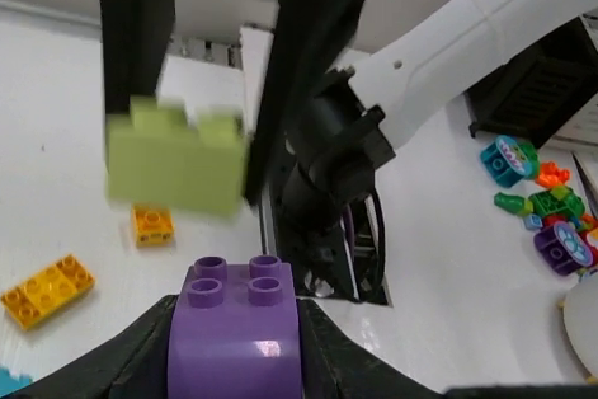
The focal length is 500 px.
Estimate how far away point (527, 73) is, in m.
0.595
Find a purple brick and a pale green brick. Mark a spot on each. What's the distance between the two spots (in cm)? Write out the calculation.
Purple brick: pixel (234, 362), depth ≈ 11.5 cm
Pale green brick: pixel (177, 168), depth ≈ 11.6 cm
Difference in the image plane ≈ 4.7 cm
Depth difference = 11.6 - 11.5 = 0.1 cm
Total distance = √(difference in the image plane² + depth difference²) = √(4.7² + 0.1²) = 4.7 cm
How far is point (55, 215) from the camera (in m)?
0.424
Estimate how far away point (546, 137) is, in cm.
67.6
